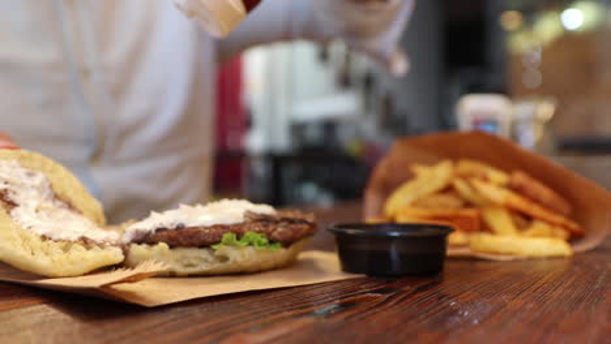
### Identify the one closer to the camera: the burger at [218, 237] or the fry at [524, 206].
burger

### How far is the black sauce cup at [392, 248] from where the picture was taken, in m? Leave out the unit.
0.471

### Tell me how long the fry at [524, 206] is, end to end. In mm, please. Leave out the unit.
81

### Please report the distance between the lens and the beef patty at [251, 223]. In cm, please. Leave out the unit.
47.4

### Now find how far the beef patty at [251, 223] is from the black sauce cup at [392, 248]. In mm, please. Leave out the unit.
80

